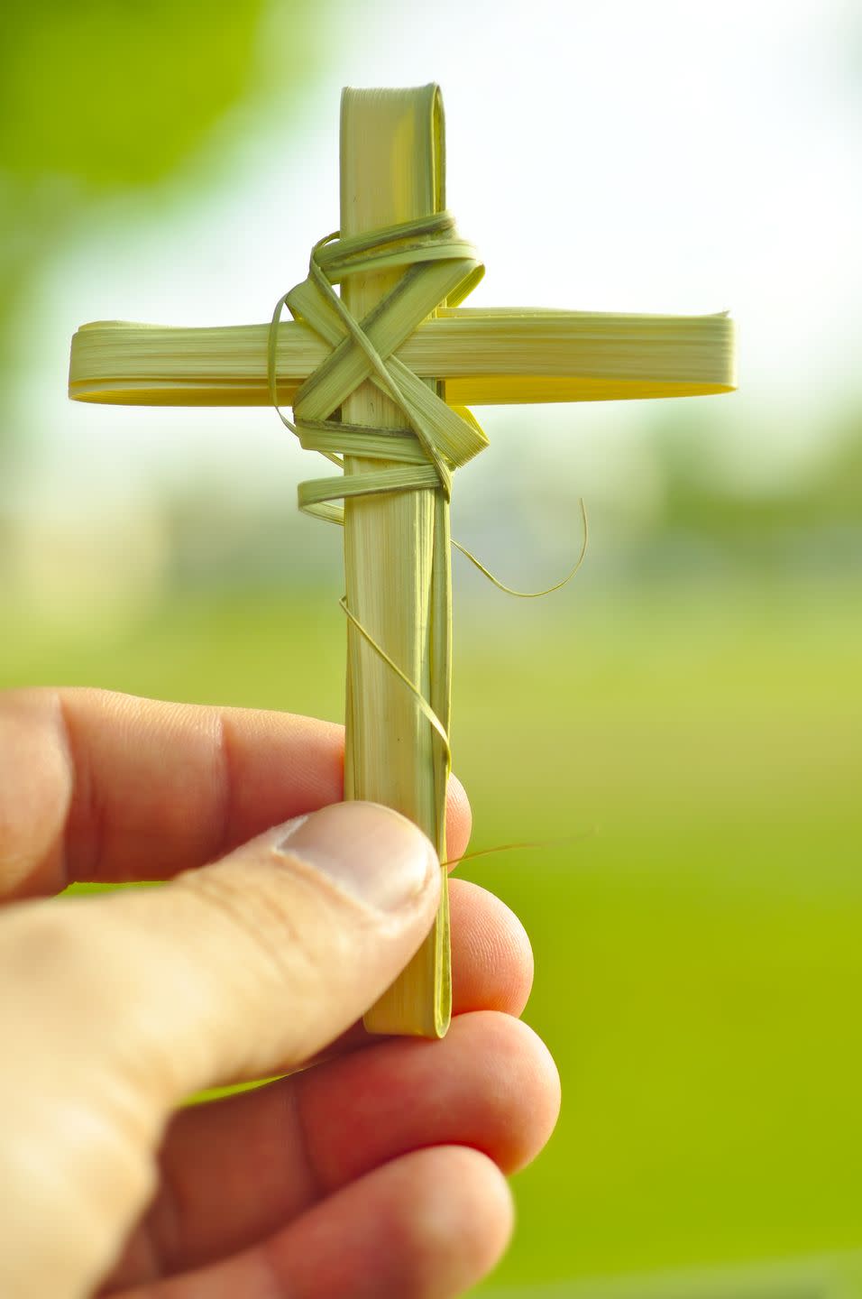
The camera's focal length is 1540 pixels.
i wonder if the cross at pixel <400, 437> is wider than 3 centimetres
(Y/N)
Y
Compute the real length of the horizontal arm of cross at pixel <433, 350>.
7.0 centimetres
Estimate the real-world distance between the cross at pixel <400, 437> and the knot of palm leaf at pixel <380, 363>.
0.8 centimetres
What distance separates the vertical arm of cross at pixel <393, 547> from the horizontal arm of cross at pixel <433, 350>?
2.1 centimetres
